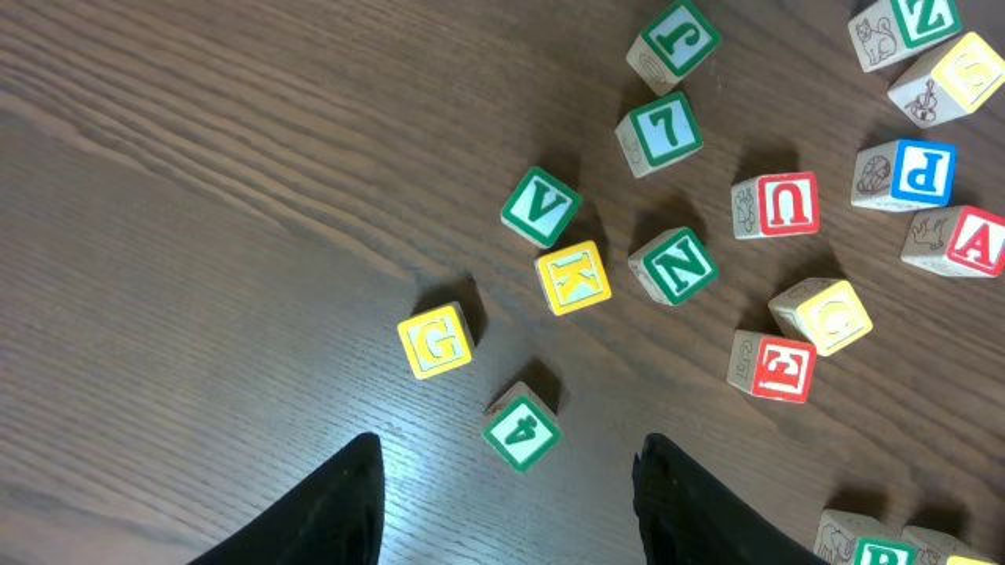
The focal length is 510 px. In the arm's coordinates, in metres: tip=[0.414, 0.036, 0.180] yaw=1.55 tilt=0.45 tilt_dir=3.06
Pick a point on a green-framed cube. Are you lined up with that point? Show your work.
Green-framed cube: at (542, 204)
Going straight down, the gripper lands at: (494, 342)
Error right in the picture ≈ 0.023 m
Error up in the picture ≈ 0.071 m
Picture right, in the arm's axes = (cos(yaw), sin(yaw)) = (cos(1.55), sin(1.55)) = (0.021, 1.000)
Picture up, in the arm's axes = (-sin(yaw), cos(yaw)) = (-1.000, 0.021)
Move = error right * picture right + error up * picture up = 0.023 * (0.021, 1.000) + 0.071 * (-1.000, 0.021) = (-0.071, 0.024) m
Target = tip + move = (0.414, 0.036) + (-0.071, 0.024) = (0.343, 0.060) m
Distance to move = sqrt((-0.071)^2 + 0.024^2) = 0.075 m
Lined up (within 0.02 m)? 0.075 >= 0.02, so no
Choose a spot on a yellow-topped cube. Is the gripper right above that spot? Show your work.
Yellow-topped cube: at (570, 267)
Going straight down, the gripper lands at: (494, 342)
Error right in the picture ≈ 0.037 m
Error up in the picture ≈ 0.041 m
Picture right, in the arm's axes = (cos(yaw), sin(yaw)) = (cos(1.55), sin(1.55)) = (0.021, 1.000)
Picture up, in the arm's axes = (-sin(yaw), cos(yaw)) = (-1.000, 0.021)
Move = error right * picture right + error up * picture up = 0.037 * (0.021, 1.000) + 0.041 * (-1.000, 0.021) = (-0.040, 0.038) m
Target = tip + move = (0.414, 0.036) + (-0.040, 0.038) = (0.374, 0.074) m
Distance to move = sqrt((-0.040)^2 + 0.038^2) = 0.055 m
Lined up (within 0.02 m)? 0.055 >= 0.02, so no
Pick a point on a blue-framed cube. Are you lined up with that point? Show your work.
Blue-framed cube: at (905, 170)
Going straight down, the gripper lands at: (494, 342)
Error right in the picture ≈ 0.203 m
Error up in the picture ≈ 0.091 m
Picture right, in the arm's axes = (cos(yaw), sin(yaw)) = (cos(1.55), sin(1.55)) = (0.021, 1.000)
Picture up, in the arm's axes = (-sin(yaw), cos(yaw)) = (-1.000, 0.021)
Move = error right * picture right + error up * picture up = 0.203 * (0.021, 1.000) + 0.091 * (-1.000, 0.021) = (-0.087, 0.205) m
Target = tip + move = (0.414, 0.036) + (-0.087, 0.205) = (0.327, 0.241) m
Distance to move = sqrt((-0.087)^2 + 0.205^2) = 0.223 m
Lined up (within 0.02 m)? 0.223 >= 0.02, so no
